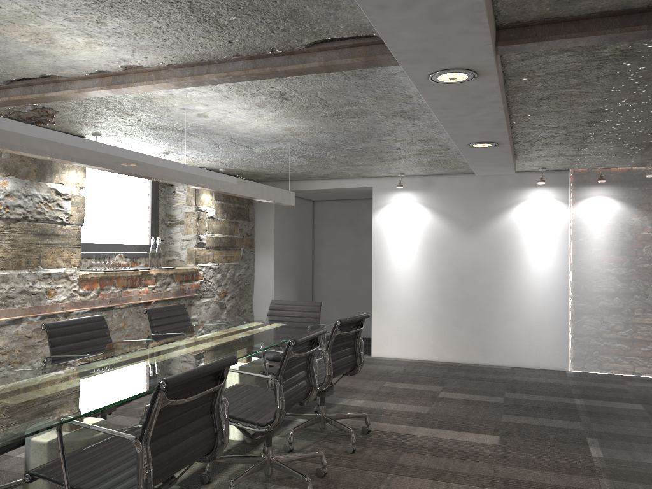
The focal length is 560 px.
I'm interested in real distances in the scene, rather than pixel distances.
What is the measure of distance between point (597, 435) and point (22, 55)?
12.5 ft

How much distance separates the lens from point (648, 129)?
203 cm

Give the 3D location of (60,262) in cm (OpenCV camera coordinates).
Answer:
(-201, 13, 429)

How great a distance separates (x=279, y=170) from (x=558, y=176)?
3021 mm

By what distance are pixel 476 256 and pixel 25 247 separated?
450 cm

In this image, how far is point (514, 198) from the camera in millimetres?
6230

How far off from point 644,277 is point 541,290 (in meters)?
4.20

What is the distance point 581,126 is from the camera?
3968mm

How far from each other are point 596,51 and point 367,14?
1281mm

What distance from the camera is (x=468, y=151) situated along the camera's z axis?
4238mm

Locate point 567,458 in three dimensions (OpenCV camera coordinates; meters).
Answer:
(1.48, 1.31, 3.45)

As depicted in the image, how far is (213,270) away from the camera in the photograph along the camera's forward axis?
6346 mm

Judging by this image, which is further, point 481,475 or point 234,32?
point 481,475

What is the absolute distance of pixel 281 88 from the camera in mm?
3091

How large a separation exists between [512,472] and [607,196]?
1.64 metres

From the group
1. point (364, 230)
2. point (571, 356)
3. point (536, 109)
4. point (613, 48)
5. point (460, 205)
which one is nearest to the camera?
point (613, 48)

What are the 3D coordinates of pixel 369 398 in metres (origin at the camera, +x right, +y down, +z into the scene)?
(0.37, 1.32, 4.82)

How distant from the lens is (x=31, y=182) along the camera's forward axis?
404 cm

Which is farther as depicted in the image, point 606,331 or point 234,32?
point 606,331

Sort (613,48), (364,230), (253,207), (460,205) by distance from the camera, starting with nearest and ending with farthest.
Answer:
(613,48) → (460,205) → (253,207) → (364,230)

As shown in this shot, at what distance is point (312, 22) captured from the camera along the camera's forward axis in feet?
7.23

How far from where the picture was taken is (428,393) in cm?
500

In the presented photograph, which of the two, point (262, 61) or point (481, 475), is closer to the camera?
point (262, 61)
